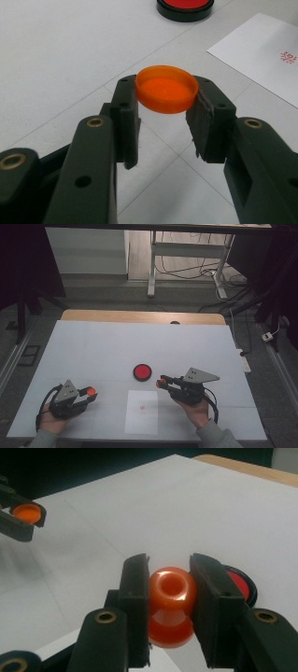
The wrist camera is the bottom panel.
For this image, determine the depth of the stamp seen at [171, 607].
Around 7.9 centimetres.
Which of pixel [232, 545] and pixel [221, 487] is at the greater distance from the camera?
Probably pixel [221, 487].
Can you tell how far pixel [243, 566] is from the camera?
That's 27.6 centimetres.
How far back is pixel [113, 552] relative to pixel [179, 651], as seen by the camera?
Estimated 12.0 centimetres.
